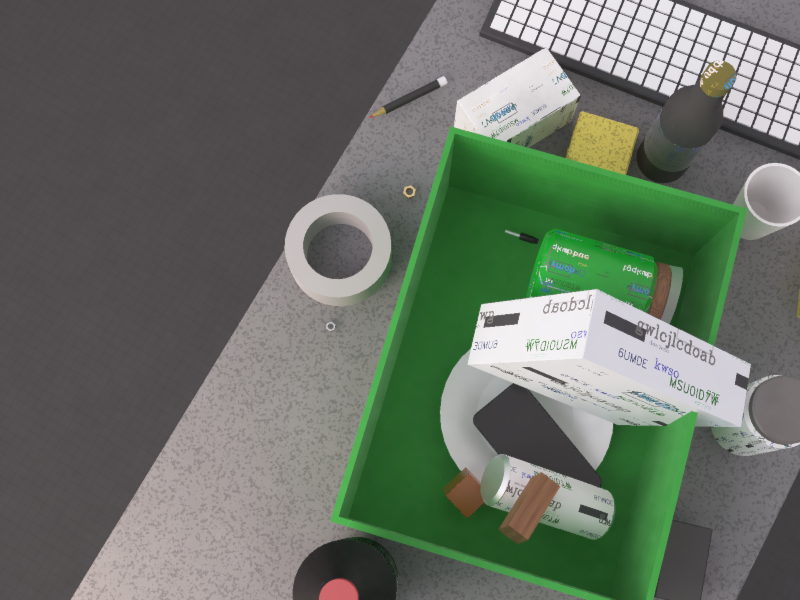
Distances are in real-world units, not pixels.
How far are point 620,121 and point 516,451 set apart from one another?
0.407 meters

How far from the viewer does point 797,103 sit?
1.219m

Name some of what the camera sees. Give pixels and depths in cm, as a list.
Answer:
- box (521, 102): 115.4 cm
- jar (765, 418): 101.7 cm

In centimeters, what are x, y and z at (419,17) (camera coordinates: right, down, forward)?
(3.7, -53.6, 201.1)

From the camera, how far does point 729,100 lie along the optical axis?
3.994 feet

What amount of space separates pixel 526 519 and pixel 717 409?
8.11 inches

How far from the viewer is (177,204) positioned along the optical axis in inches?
76.26

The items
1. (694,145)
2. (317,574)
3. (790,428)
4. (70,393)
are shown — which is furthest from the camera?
(70,393)

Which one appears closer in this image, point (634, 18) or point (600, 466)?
point (600, 466)

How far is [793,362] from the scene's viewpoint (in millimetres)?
1171

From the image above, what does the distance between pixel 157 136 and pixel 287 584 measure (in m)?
1.086

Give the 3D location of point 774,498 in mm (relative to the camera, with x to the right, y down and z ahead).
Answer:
(403, 214, 1141)

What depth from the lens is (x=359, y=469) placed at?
108.5 centimetres

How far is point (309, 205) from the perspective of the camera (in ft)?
3.812

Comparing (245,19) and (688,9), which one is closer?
(688,9)

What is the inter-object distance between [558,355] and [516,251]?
290mm

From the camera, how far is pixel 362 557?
2.907 feet

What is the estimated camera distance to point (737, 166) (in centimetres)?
121.9
